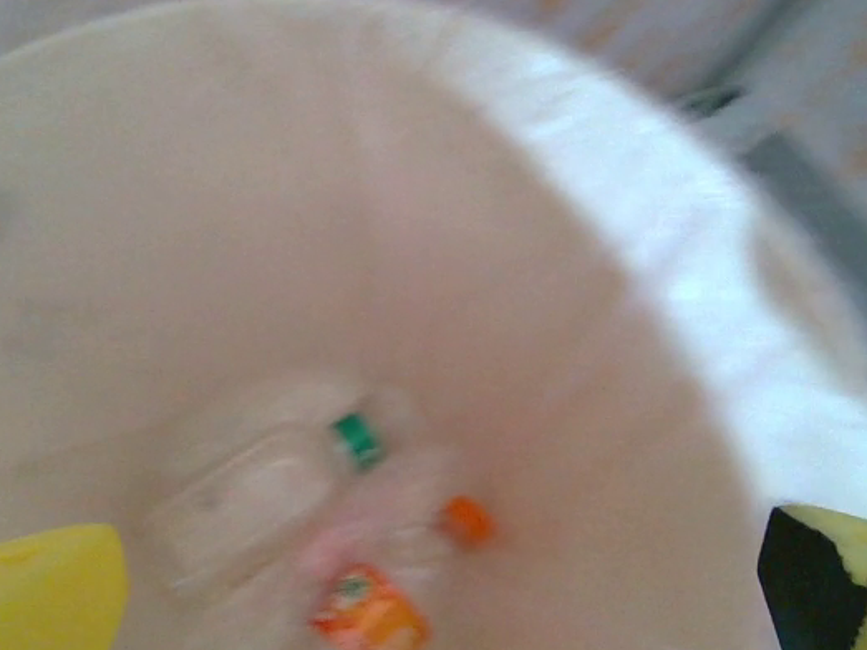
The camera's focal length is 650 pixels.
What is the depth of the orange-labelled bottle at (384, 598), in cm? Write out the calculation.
Actual size ≈ 5.9 cm
Edges: (339, 572), (432, 627)
Size in pixels = √((432 − 339)² + (627 − 572)²) = 108 px
Distance = focal length × actual size ÷ size in pixels = 650 × 5.9 ÷ 108 = 35.5 cm
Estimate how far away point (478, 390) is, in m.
0.325
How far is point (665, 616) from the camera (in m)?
0.221
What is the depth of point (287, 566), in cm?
36.0
